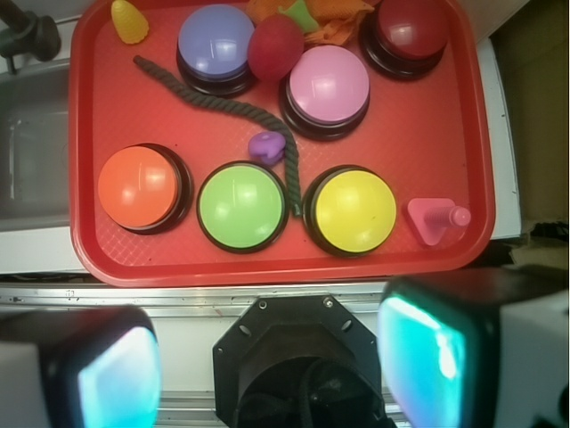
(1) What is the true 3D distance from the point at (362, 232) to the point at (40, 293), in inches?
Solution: 13.2 inches.
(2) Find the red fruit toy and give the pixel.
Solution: (275, 46)
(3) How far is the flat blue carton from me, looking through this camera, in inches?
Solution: No flat blue carton in this image.
